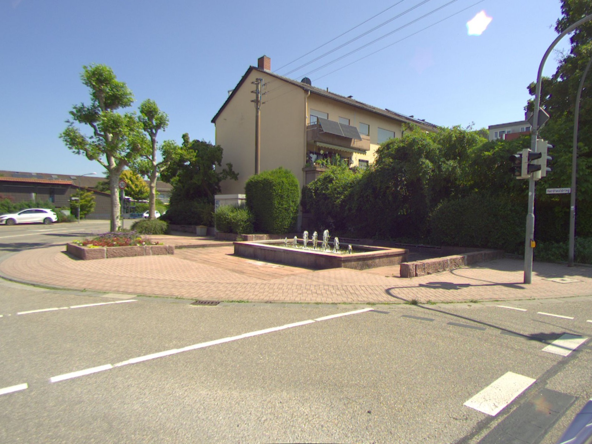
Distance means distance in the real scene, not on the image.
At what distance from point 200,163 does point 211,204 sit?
322 centimetres

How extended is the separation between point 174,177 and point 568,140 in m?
30.6

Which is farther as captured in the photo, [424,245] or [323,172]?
[323,172]

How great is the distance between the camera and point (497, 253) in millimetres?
12510

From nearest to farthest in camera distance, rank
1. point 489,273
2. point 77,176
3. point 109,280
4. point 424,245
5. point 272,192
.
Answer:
point 109,280, point 489,273, point 424,245, point 272,192, point 77,176

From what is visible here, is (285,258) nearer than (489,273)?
No

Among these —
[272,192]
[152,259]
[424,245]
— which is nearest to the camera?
[152,259]

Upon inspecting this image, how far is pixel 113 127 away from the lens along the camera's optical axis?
1567 centimetres

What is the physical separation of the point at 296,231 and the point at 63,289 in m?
14.7

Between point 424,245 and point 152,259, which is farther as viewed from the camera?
point 424,245

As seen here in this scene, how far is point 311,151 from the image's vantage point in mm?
25207

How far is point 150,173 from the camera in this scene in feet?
79.8

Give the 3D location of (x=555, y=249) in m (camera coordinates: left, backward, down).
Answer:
(-8.63, -11.97, 0.89)

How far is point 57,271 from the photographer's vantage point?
955 centimetres

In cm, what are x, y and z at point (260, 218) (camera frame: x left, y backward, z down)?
(196, -2032, -17)

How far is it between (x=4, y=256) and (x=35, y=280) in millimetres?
6838

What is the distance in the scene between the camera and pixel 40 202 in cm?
3674

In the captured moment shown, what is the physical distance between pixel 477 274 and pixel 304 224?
15.1m

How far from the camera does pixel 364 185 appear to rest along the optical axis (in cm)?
1738

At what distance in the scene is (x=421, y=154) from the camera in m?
14.8

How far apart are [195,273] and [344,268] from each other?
4.05m

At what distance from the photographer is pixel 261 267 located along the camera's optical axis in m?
11.5

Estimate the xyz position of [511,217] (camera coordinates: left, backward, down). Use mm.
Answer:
(-7417, -12402, -156)
